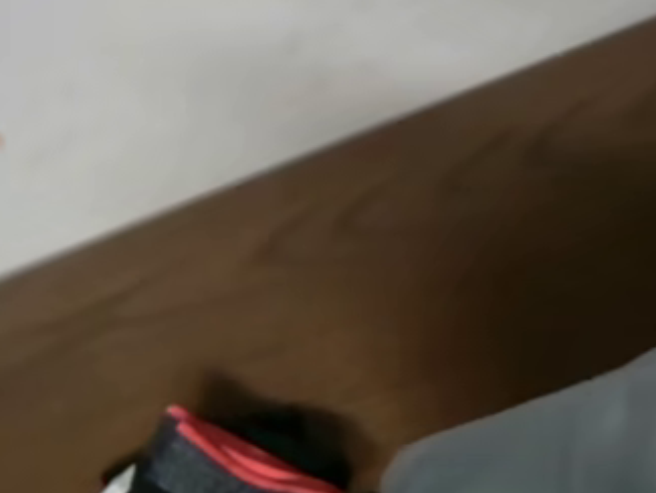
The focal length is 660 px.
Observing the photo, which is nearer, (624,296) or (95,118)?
(624,296)

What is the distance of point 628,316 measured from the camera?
0.538m

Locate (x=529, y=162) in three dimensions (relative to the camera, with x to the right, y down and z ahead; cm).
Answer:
(20.1, -8.3, 63.8)

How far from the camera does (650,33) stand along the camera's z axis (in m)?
0.664

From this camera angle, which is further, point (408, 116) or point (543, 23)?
point (408, 116)

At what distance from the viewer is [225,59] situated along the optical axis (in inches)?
23.96

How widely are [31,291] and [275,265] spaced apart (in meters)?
0.290

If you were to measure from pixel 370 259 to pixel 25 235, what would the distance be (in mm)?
376

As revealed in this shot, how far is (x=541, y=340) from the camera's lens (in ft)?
1.812

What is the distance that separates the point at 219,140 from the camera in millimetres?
686

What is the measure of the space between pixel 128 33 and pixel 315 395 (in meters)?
0.345

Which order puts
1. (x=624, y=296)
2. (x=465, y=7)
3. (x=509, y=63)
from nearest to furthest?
(x=624, y=296)
(x=465, y=7)
(x=509, y=63)

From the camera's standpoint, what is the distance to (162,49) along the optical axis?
58.9cm

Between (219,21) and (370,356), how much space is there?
0.318 metres

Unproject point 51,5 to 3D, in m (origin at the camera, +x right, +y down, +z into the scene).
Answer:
(-0.208, -0.182, 0.537)

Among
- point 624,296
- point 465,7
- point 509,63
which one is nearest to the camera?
point 624,296

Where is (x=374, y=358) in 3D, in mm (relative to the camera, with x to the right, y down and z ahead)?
(44, 103, 595)

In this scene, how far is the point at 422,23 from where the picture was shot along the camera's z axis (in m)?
0.620

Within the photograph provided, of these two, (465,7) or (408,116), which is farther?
(408,116)

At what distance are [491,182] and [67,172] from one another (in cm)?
41.7

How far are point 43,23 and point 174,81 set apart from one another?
11.2cm

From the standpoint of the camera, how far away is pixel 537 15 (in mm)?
640

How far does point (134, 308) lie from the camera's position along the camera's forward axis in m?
0.708
